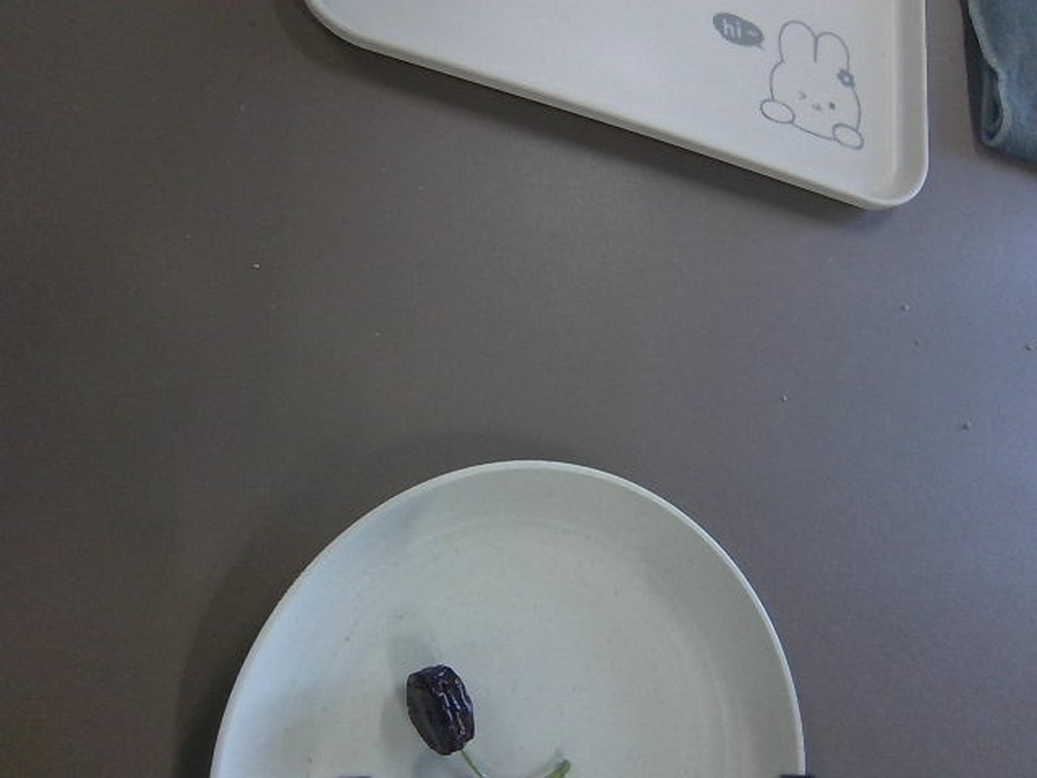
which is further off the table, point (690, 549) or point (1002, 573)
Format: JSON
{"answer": "point (690, 549)"}
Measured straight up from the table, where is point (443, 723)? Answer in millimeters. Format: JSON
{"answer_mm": 20}
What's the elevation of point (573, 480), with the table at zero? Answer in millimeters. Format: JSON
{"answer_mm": 22}
